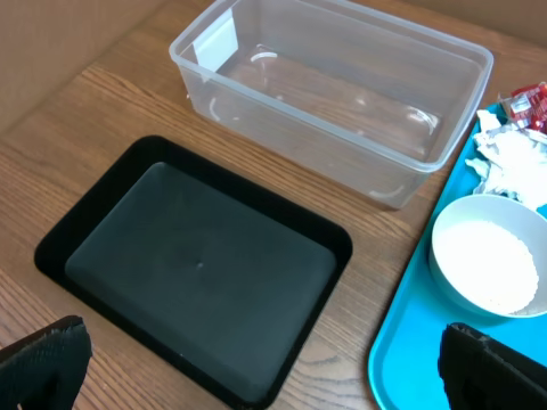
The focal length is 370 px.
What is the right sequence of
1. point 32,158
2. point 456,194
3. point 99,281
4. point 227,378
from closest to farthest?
point 227,378, point 99,281, point 456,194, point 32,158

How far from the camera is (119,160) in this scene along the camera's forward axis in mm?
406

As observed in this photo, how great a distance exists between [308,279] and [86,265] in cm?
23.6

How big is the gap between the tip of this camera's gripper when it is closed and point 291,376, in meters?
0.27

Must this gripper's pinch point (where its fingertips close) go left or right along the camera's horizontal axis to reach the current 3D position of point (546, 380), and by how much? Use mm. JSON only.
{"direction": "right", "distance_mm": 51}

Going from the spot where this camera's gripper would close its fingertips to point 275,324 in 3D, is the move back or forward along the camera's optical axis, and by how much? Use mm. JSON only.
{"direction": "forward", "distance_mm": 262}

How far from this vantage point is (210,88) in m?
0.42

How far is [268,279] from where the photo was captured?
0.38 meters

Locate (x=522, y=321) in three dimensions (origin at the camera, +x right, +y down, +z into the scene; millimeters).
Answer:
(236, 111, 352)

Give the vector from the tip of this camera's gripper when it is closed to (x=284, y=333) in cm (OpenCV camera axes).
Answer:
(1.3, 8.8, 25.8)

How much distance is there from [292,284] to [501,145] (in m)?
0.27

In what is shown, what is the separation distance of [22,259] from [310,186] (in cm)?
33.0

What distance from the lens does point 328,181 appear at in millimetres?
436

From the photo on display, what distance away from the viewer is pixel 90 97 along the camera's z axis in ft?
1.68

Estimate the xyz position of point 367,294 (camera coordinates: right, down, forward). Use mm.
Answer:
(94, 89, 370)

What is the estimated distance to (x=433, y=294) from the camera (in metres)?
0.37

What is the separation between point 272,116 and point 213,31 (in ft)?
0.52

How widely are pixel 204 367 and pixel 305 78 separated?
0.39 meters

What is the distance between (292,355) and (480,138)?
1.059 ft

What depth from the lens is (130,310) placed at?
366 millimetres

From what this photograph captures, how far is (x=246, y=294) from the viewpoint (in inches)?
14.62

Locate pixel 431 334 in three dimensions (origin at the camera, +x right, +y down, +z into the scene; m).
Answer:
(0.148, 0.122, 0.348)

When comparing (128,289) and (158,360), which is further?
(128,289)

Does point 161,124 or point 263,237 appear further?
point 161,124

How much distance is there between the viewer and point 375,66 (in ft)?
1.56

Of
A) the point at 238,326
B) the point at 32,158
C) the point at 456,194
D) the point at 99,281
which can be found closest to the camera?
the point at 238,326

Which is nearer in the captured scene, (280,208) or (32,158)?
(280,208)
